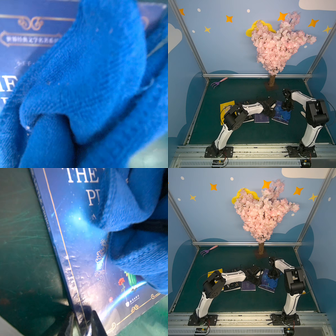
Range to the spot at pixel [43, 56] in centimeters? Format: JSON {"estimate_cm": 5.9}
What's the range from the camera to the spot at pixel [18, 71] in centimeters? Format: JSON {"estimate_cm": 6.2}
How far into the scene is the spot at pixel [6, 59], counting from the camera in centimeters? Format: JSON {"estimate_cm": 5.6}
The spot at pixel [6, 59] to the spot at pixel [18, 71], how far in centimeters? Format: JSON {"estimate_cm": 1.1}
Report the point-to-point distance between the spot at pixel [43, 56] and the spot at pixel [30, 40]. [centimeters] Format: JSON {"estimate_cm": 1.2}
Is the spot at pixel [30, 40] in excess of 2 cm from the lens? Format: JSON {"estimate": true}
